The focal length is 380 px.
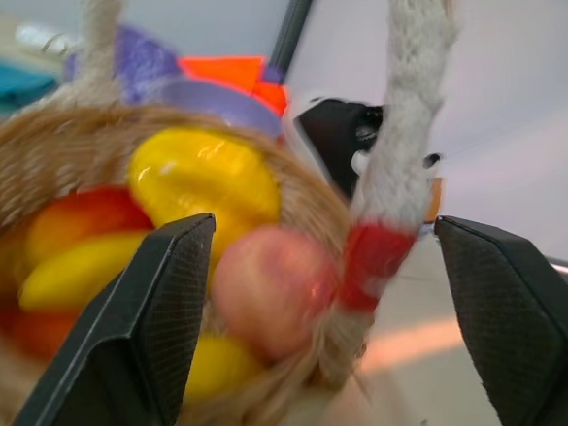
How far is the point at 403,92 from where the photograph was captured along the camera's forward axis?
0.338ft

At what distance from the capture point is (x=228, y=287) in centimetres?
18.9

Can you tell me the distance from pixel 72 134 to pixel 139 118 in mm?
39

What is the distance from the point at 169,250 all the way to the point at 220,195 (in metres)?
0.148

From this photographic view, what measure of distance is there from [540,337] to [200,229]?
0.072 meters

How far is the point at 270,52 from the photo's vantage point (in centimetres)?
83.4

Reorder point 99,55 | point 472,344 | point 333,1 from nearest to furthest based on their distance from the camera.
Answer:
point 472,344, point 99,55, point 333,1

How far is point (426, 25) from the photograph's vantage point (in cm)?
9.8

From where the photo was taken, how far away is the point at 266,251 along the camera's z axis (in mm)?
195

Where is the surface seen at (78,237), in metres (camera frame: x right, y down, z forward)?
(-0.110, 0.013, 0.204)

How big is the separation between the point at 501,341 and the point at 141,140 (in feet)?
0.752

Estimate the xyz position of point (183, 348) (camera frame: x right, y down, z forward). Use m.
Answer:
(-0.020, 0.027, 0.077)

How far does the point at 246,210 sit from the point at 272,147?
2.09 inches

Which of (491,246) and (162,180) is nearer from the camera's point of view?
(491,246)

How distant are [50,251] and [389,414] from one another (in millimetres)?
228

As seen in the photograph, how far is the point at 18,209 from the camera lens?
0.702 feet

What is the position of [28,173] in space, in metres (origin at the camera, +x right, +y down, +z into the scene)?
(-0.143, -0.022, 0.213)

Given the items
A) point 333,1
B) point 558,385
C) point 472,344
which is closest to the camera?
point 558,385

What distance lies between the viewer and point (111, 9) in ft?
0.638

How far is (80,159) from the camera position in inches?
9.16

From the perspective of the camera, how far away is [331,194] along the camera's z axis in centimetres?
24.1

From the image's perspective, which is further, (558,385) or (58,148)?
(58,148)

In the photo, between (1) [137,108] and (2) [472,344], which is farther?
(1) [137,108]
